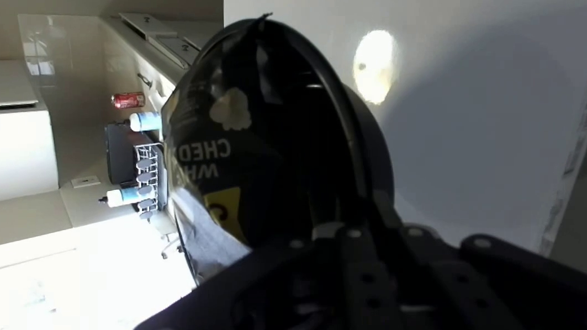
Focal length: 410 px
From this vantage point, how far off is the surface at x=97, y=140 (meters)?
2.07 m.
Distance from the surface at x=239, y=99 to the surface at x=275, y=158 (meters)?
0.03 m.
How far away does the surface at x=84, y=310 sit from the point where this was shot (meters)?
1.64 m.
